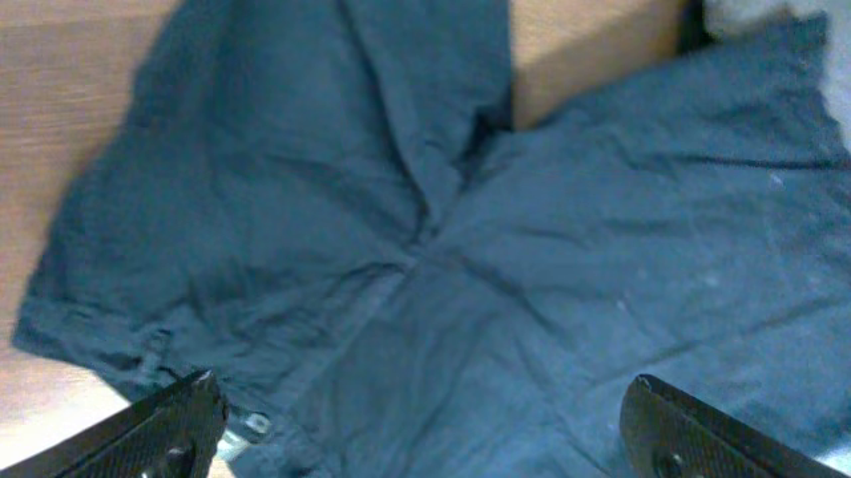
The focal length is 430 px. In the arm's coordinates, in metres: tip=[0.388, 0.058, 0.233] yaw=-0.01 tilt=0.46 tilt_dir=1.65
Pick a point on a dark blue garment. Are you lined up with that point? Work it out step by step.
Dark blue garment: pixel (427, 271)
Where the gripper would land: (437, 293)
Offset right in the image ≈ -0.007 m
Offset up in the image ≈ 0.017 m
Image right, in the arm's axes = (cos(yaw), sin(yaw)) = (cos(-0.01), sin(-0.01)) = (1.000, -0.010)
Image up, in the arm's axes = (-sin(yaw), cos(yaw)) = (0.010, 1.000)
Move = offset right · image right + offset up · image up = -0.007 · (1.000, -0.010) + 0.017 · (0.010, 1.000) = (-0.007, 0.017) m
Goal = tip + move = (0.388, 0.058) + (-0.007, 0.017) = (0.381, 0.075) m
Distance to move = √((-0.007)² + 0.017²) = 0.018 m
Lined up (within 0.02 m)? 0.018 < 0.02, so yes
